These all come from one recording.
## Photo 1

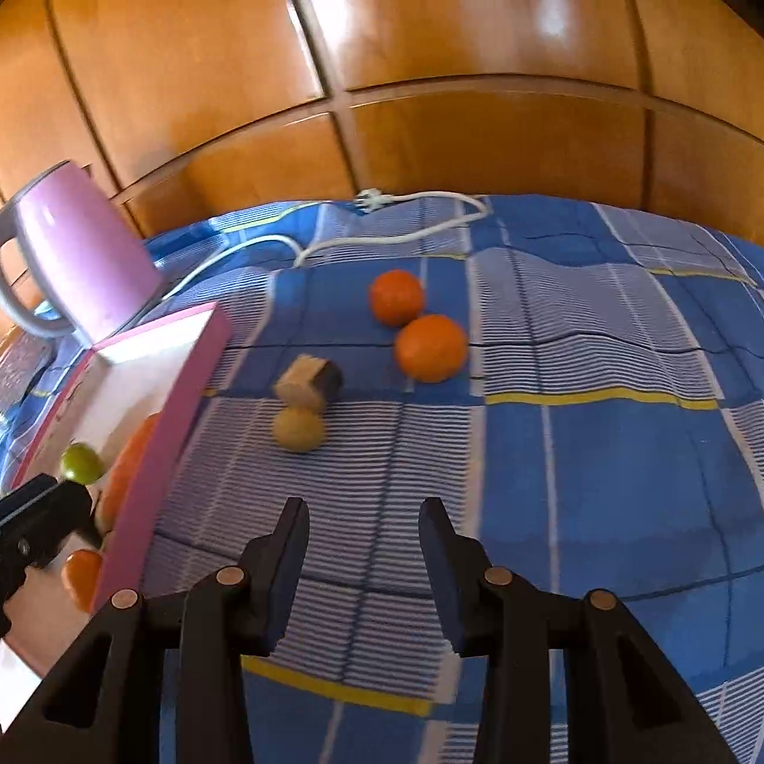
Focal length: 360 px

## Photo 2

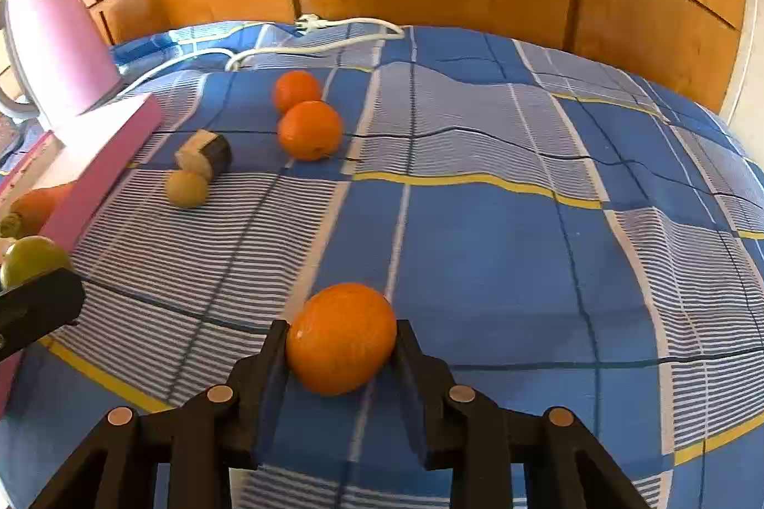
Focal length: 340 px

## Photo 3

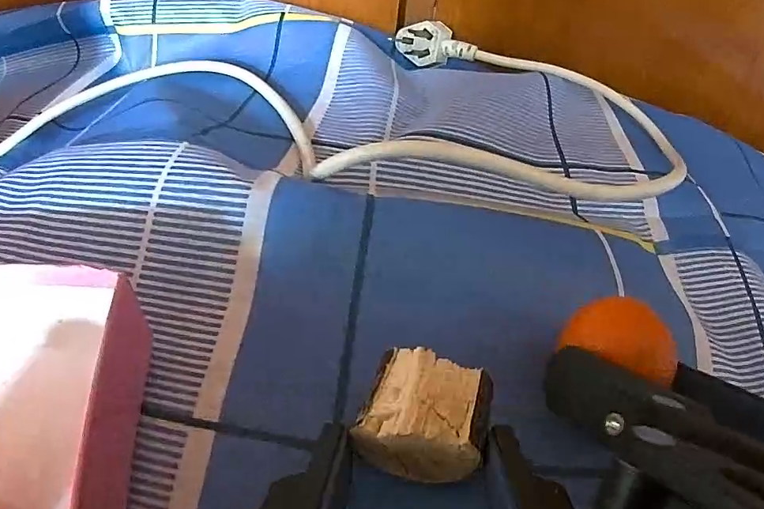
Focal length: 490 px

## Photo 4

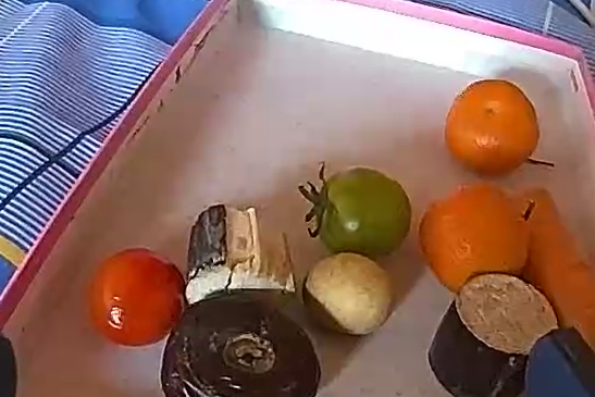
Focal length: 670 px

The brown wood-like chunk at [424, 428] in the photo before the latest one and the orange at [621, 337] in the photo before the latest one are 63 mm apart.
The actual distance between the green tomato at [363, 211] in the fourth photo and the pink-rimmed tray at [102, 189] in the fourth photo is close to 88 mm.
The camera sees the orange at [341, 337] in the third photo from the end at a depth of 97 mm.
